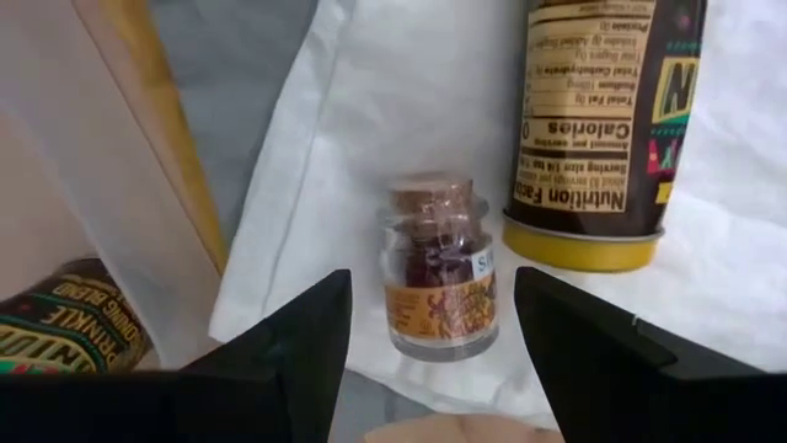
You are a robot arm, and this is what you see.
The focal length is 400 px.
Report fingertip-to-white cloth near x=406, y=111 range.

About 6.7 centimetres

Report fingertip-to-larger brown can range.

About 6.4 centimetres

